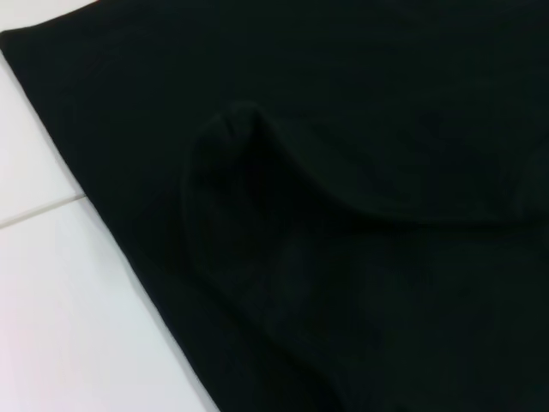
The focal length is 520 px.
[request] Pixel column 68, row 298 and pixel column 24, row 63: which is further from the camera?
[reply] pixel column 24, row 63
[request] Pixel column 367, row 81 and pixel column 457, row 256: which is further from the camera?
[reply] pixel column 367, row 81
[request] Pixel column 287, row 217 and pixel column 91, row 83: which is further from the camera?
[reply] pixel column 91, row 83
